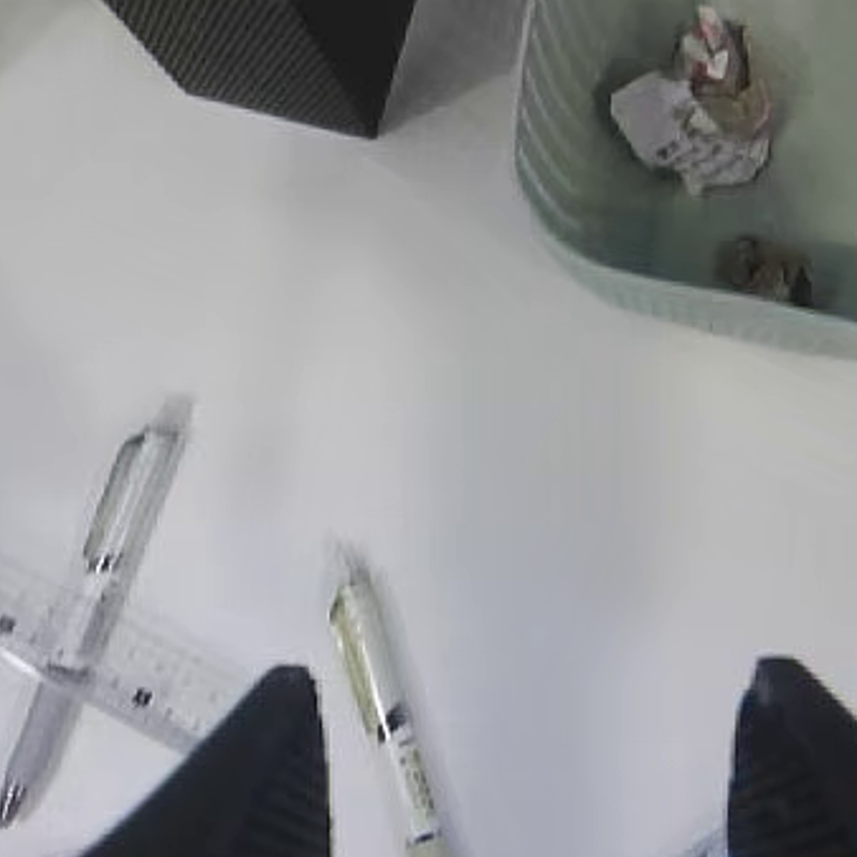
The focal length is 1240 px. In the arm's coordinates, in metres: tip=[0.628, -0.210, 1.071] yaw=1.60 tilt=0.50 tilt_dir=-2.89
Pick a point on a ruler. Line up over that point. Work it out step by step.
Ruler: at (171, 693)
Going straight down, the gripper lands at: (613, 560)
Gap right in the image ≈ -0.144 m
Gap up in the image ≈ -0.042 m
Image right, in the arm's axes = (cos(yaw), sin(yaw)) = (cos(1.60), sin(1.60)) = (-0.029, 1.000)
Image up, in the arm's axes = (-sin(yaw), cos(yaw)) = (-1.000, -0.029)
Move = gap right * image right + gap up * image up = -0.144 * (-0.029, 1.000) + (-0.042) * (-1.000, -0.029) = (0.046, -0.143) m
Target = tip + move = (0.628, -0.210) + (0.046, -0.143) = (0.674, -0.353) m
Distance to move = sqrt(0.046^2 + (-0.143)^2) = 0.150 m
Lined up to begin with (within 0.02 m)? 0.150 >= 0.02, so no
